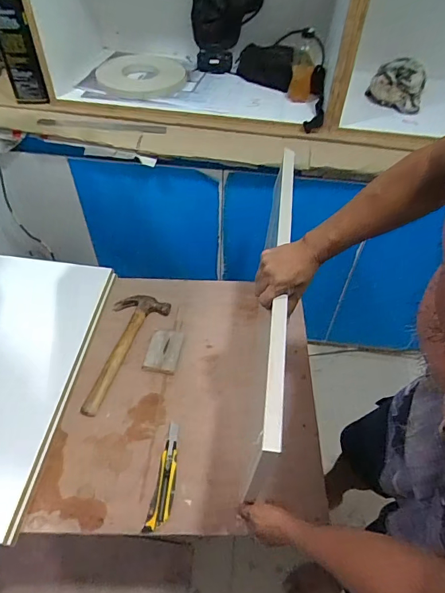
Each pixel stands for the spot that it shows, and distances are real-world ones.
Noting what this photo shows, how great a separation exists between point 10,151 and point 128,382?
68.8 cm

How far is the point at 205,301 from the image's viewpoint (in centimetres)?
107.6

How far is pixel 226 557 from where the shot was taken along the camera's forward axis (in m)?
1.154

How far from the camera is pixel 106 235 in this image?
1319mm

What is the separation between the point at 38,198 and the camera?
1.214m

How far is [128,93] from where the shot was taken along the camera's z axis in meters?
1.079

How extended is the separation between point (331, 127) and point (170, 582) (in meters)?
1.260

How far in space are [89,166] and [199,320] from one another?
19.99 inches

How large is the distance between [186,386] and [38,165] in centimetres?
72.1

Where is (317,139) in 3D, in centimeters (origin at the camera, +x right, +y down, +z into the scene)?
(23.9, -39.4, 103.4)

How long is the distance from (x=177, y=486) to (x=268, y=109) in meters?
0.933

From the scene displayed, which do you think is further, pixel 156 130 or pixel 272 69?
pixel 272 69

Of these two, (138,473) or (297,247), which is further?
(138,473)

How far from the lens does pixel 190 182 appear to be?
1.124 meters

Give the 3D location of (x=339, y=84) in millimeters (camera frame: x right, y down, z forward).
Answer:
(264, -476, 928)

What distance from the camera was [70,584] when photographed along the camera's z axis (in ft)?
3.543

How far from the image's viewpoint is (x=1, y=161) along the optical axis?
3.661 feet

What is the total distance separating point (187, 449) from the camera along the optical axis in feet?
2.745

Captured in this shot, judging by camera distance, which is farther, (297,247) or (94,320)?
(94,320)

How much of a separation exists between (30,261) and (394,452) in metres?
0.936

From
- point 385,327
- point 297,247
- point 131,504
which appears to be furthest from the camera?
point 385,327

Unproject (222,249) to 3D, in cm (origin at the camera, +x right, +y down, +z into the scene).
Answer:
(0.1, -14.7, 128.3)

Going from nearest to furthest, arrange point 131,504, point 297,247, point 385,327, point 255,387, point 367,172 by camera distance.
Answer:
point 297,247, point 131,504, point 255,387, point 367,172, point 385,327
